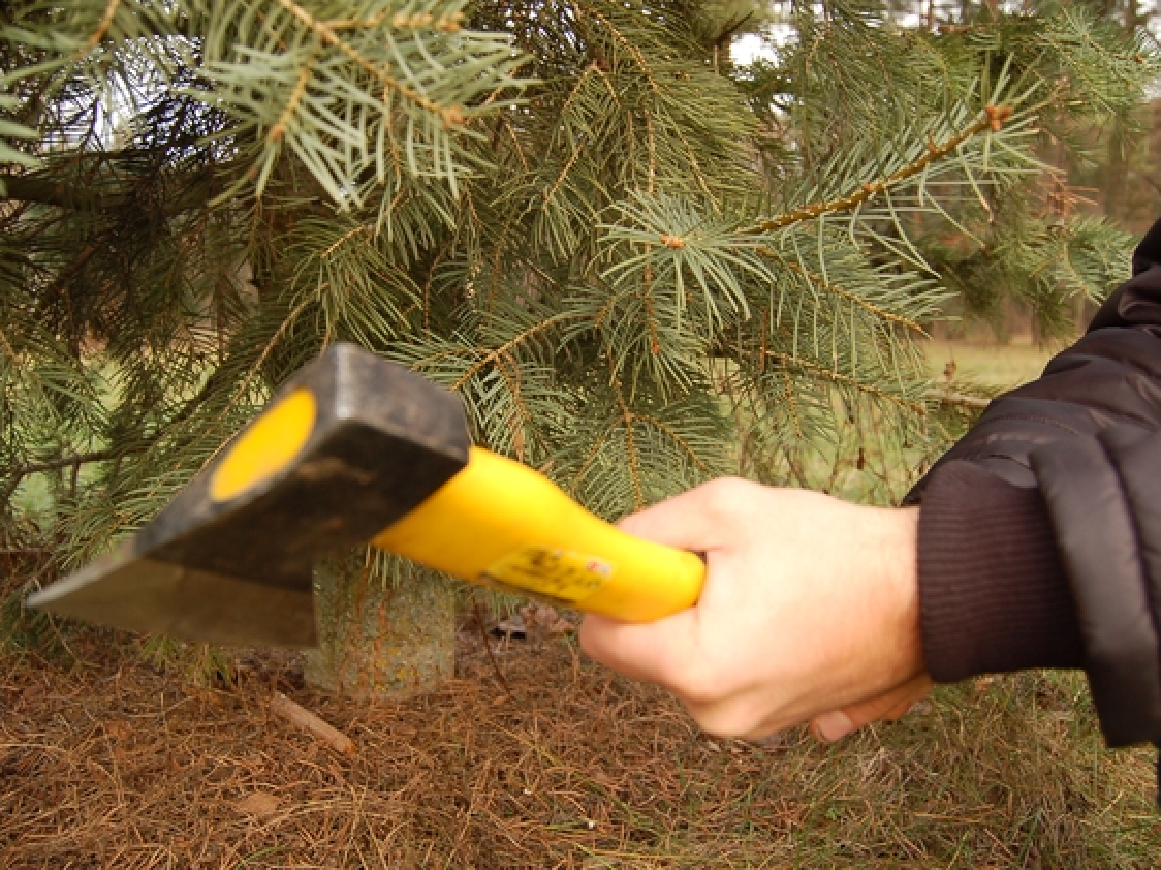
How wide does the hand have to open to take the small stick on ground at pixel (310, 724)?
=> My estimate is 12 millimetres.
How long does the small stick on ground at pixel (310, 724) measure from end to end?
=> Roughly 67 millimetres.
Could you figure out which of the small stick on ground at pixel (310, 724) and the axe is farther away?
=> The small stick on ground, I'd say.
